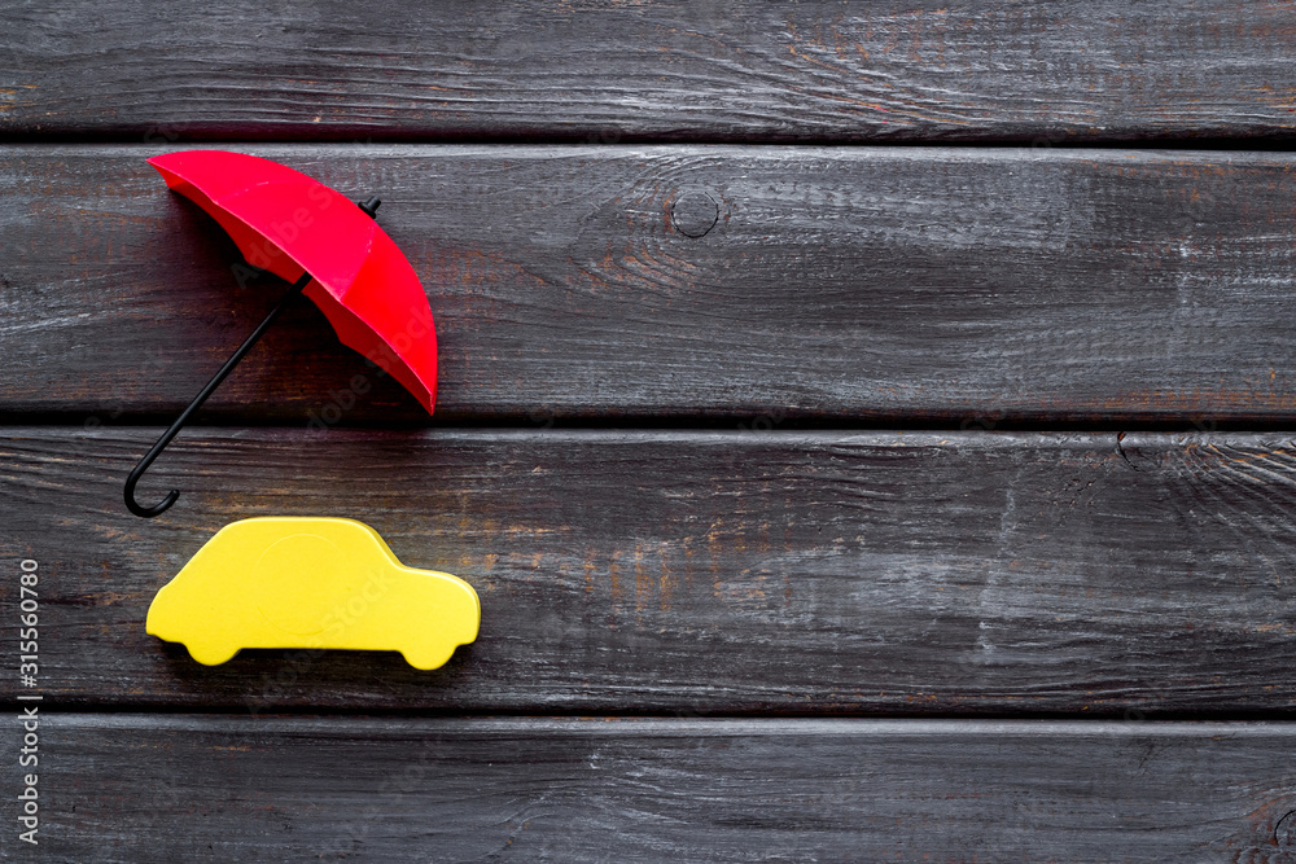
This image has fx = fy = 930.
Work out how far the yellow toy car located at (312, 595) is from the red umbrella located at (312, 264). -> I'd say 3.9 inches.
How far does the yellow toy car extend at its longest? -> Somewhere around 3.7 inches.
Does the red umbrella stretch wider than 9.9 inches? -> no
Give the depth of the umbrella shaft located at (201, 400) relative to the camera. -> The umbrella shaft located at (201, 400) sits about 10.7 inches away.
